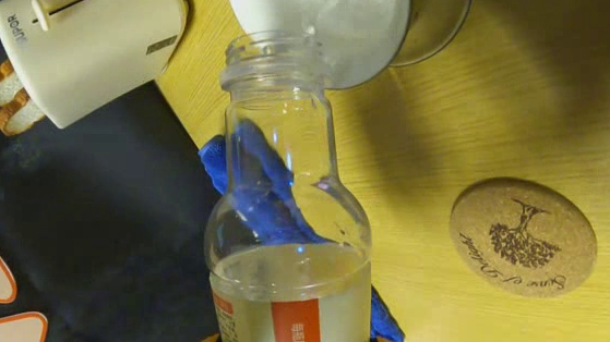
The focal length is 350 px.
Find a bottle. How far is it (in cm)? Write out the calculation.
Position in the image: (288, 223)
Endpoints: (206, 243), (370, 243)
Size in the image = 370 - 206 = 164 px
True size ≈ 5.1 cm
Distance from the camera = focal length · true size / size in the image = 350 · 5.1 / 164 = 10.9 cm
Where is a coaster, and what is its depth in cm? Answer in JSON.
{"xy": [522, 231], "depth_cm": 17.2}
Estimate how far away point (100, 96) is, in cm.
33.0
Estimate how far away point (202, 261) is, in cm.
49.5
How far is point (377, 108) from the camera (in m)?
0.203
